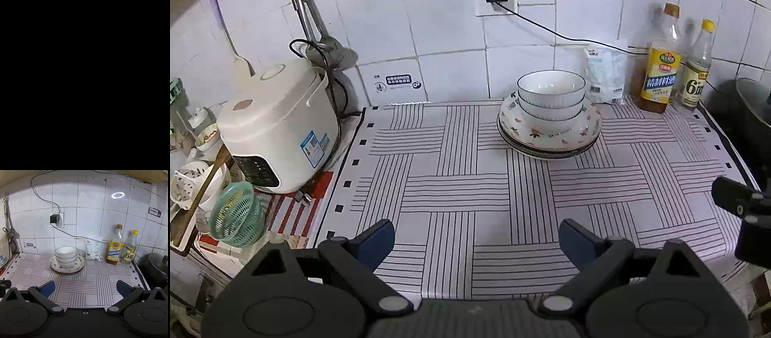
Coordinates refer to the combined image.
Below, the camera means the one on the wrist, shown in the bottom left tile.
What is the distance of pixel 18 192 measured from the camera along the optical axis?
41.3cm

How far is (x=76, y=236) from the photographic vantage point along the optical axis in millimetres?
587

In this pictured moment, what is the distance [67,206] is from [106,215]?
0.742 feet

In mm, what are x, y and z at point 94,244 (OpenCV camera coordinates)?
(63, -58, 572)

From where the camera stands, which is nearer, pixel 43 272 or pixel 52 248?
pixel 43 272

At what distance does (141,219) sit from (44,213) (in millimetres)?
592

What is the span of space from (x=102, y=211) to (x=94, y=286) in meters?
0.40

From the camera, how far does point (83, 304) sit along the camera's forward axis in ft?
1.16

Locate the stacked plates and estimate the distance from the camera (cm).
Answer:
(67, 268), 47.0 cm

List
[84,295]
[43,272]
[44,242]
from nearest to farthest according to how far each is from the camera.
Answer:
[84,295], [43,272], [44,242]

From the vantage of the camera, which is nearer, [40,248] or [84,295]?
[84,295]

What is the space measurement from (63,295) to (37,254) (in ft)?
1.27

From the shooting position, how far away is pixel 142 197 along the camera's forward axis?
420 mm

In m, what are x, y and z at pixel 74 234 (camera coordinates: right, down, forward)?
(-0.059, -0.121, 0.580)

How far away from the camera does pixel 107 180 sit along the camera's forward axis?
1.303 feet

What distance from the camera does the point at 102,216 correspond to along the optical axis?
515mm

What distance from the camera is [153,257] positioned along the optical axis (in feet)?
1.74

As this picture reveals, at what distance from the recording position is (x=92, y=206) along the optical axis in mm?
487

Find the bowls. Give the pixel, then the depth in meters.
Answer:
(66,254), 0.432 meters

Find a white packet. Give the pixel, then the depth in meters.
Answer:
(93, 249), 0.574 meters
